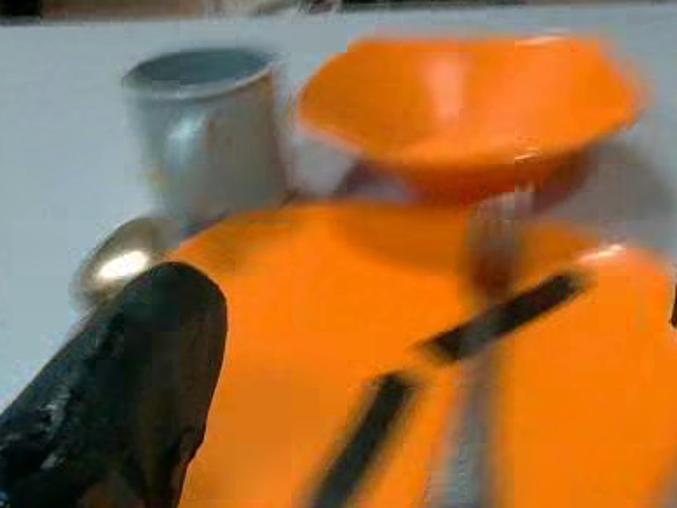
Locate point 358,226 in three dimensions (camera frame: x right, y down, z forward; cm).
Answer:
(1.0, -1.4, 34.5)

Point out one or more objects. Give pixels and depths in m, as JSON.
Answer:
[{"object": "orange plate", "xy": [423, 439], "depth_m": 0.231}, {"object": "fork", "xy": [470, 425], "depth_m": 0.232}, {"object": "spoon", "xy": [124, 257], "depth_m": 0.348}]

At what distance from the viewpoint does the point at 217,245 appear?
33.9 cm

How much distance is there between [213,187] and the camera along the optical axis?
0.365 meters

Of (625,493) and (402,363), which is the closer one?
(625,493)

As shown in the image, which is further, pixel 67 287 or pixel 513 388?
pixel 67 287

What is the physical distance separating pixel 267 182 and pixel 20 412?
31.3cm

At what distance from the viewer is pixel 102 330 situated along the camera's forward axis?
7.8 centimetres

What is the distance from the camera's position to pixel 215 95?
0.344 meters

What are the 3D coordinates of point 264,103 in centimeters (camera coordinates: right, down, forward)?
(-3.7, -7.5, 35.5)

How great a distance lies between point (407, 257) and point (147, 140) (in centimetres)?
14.6

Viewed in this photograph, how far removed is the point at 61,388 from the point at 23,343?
27.0 cm

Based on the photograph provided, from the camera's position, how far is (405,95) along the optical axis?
17.04 inches

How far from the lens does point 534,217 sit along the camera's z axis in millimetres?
345

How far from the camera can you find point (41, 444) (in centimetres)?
6.4

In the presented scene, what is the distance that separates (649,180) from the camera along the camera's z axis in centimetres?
37.0

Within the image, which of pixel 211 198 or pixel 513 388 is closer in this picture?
pixel 513 388

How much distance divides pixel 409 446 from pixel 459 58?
0.294m
